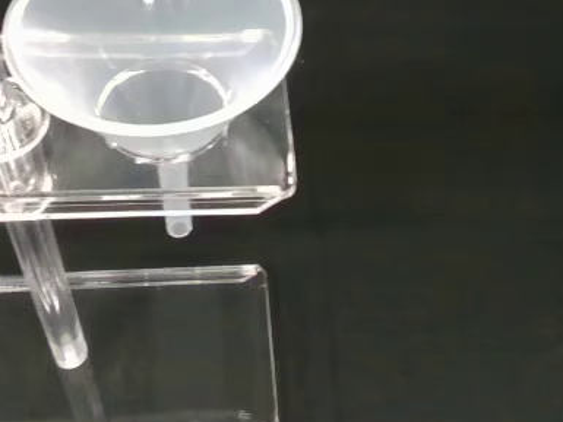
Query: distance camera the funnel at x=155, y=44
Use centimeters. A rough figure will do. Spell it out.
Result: thirty-one centimetres
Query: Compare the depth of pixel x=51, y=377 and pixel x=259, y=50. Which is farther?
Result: pixel x=51, y=377
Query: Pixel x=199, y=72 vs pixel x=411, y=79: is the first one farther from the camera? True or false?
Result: false
